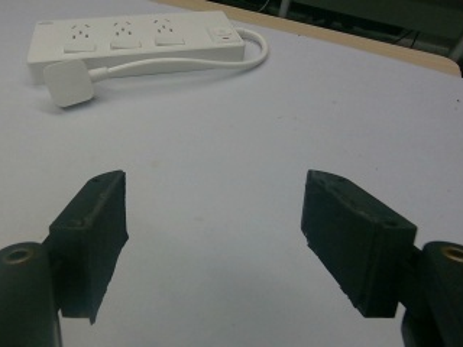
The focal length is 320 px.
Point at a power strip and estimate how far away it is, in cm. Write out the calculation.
Position in the image: (110, 41)
Edge pixels: (30, 53), (235, 30)
Size in pixels = √((235 − 30)² + (53 − 30)²) = 206 px
Actual size ≈ 20.9 cm
Depth = focal length × actual size ÷ size in pixels = 320 × 20.9 ÷ 206 = 32.5 cm
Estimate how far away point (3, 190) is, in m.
0.220
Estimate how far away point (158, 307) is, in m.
0.171
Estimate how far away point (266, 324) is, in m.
0.167
